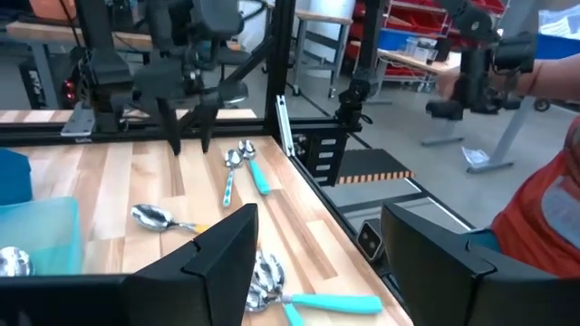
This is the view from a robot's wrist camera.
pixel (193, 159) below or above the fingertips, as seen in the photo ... above
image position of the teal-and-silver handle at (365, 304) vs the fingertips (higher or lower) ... lower
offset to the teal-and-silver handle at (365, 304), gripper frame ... right by 0.077 metres, then down by 0.222 metres, then forward by 0.177 metres
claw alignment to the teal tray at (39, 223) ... left by 0.324 metres, then down by 0.133 metres
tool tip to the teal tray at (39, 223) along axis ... 0.215 metres
